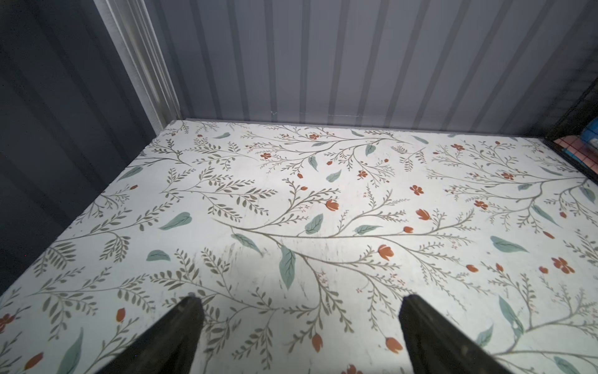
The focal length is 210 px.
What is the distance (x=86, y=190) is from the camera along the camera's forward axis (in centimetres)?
28.1

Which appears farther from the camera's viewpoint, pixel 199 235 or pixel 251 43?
pixel 251 43

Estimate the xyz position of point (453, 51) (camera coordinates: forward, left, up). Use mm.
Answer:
(332, -246, 200)

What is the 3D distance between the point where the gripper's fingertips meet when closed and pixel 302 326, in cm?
8.5

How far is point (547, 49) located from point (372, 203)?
0.373 m

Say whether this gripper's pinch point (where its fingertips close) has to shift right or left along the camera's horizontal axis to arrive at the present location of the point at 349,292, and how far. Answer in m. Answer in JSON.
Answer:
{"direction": "right", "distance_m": 0.044}

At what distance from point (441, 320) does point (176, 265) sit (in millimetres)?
205

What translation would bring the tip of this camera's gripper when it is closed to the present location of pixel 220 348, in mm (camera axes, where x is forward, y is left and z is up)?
(56, 57, -59)

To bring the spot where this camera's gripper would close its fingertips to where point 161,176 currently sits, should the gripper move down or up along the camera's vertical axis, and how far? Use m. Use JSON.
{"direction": "up", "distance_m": 0.064}

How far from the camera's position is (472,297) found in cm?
18.0

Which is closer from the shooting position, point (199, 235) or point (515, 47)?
point (199, 235)

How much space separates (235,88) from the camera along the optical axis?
0.388 metres

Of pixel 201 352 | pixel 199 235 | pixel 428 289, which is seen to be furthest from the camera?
pixel 199 235

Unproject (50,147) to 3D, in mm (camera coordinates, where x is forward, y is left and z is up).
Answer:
(241, 286, 43)

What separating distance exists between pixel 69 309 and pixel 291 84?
37.9 cm

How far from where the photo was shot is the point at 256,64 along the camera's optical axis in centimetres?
36.0

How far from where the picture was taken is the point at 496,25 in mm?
308

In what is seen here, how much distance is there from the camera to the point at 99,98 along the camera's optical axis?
29.4 cm

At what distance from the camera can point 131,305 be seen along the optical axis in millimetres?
171

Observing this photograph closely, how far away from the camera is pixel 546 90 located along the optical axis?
360mm

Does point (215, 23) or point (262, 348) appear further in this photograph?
point (215, 23)

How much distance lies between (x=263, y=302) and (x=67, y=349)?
0.140m

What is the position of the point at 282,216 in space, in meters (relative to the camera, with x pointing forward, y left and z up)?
(0.237, 0.018, -0.031)

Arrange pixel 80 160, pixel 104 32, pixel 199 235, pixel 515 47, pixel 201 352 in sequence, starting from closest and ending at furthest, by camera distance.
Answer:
pixel 201 352, pixel 199 235, pixel 80 160, pixel 104 32, pixel 515 47

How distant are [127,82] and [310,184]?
0.335 m

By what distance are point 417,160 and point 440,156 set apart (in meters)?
0.041

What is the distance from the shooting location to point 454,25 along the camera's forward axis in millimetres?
310
